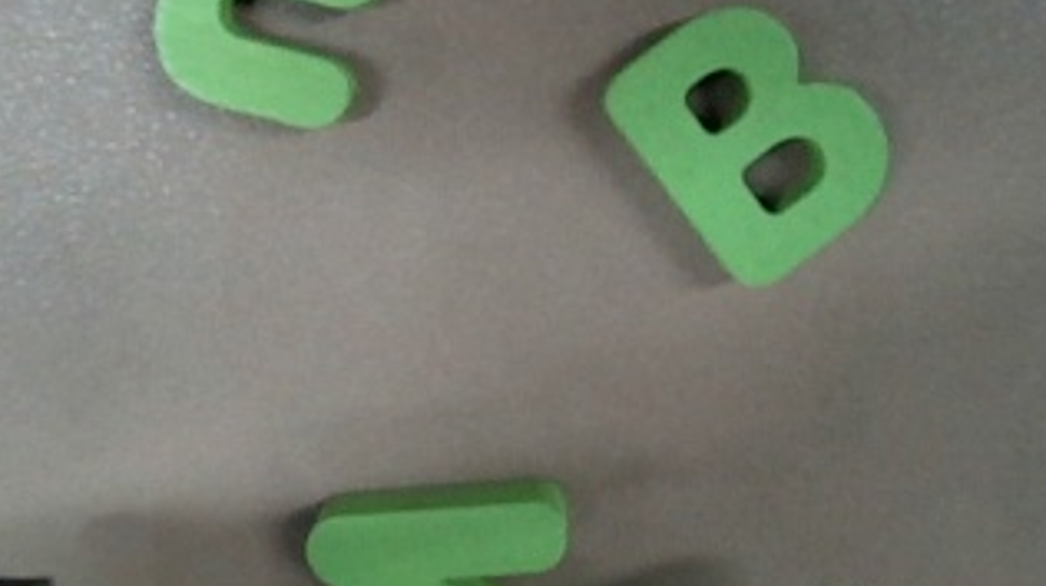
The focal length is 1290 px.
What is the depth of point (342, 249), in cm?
16.0
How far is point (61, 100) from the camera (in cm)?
15.7
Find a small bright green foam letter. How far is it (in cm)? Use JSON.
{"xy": [739, 51], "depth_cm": 15.0}
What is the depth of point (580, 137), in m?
0.16
